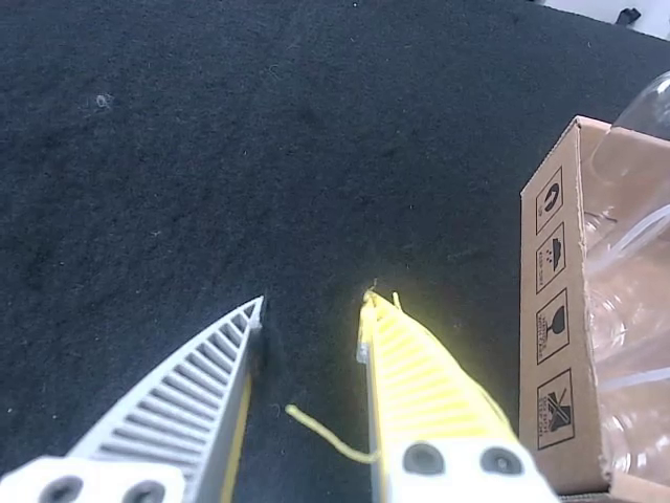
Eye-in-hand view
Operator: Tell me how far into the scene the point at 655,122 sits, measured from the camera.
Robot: 205 mm
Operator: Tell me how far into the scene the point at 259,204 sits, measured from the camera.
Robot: 207 mm
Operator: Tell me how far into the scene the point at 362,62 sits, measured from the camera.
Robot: 277 mm
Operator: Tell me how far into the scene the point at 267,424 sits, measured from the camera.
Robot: 159 mm
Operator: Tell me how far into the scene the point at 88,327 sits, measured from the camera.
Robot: 169 mm
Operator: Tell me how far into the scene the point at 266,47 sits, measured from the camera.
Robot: 280 mm
